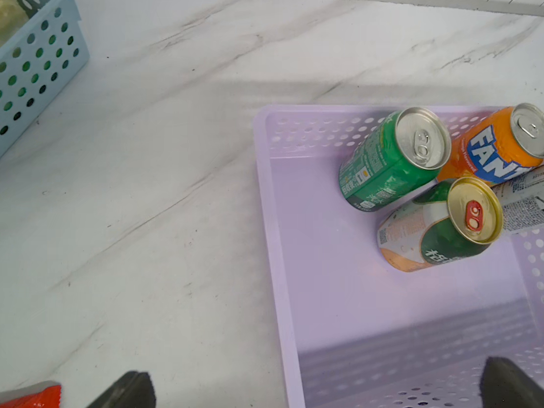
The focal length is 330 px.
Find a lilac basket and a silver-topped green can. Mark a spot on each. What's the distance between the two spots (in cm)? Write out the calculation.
Lilac basket: pixel (388, 337), depth ≈ 33.6 cm
Silver-topped green can: pixel (401, 156), depth ≈ 26.2 cm
Gap in the image plane ≈ 16.5 cm
Depth gap = 33.6 - 26.2 = 7.4 cm
Total distance = sqrt(gap in the image plane^2 + depth gap^2) = sqrt(16.5^2 + 7.4^2) = 18.1 cm
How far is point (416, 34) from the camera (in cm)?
46.8
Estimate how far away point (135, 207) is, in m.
0.30
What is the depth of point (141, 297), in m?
0.28
